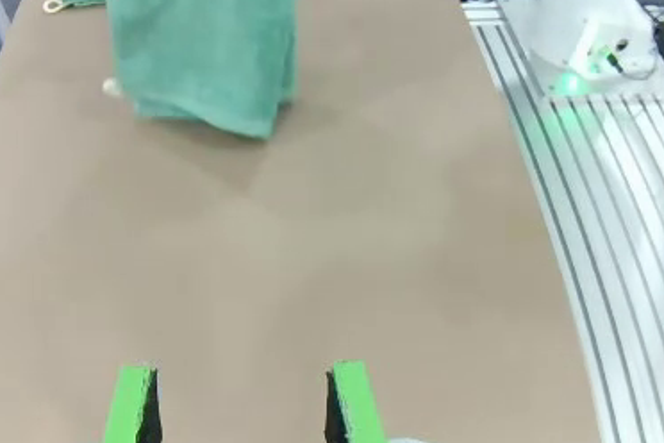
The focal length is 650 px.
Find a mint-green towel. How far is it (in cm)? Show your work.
Position in the image: (202, 45)
Edge pixels: (113, 46), (295, 46)
Size in the image = 295 - 113 = 182 px
Real size: about 16.7 cm
Depth = focal length * real size / size in the image = 650 * 16.7 / 182 = 59.6 cm
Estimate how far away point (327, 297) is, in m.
0.527
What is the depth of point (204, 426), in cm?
47.5
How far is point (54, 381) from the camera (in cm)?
51.1
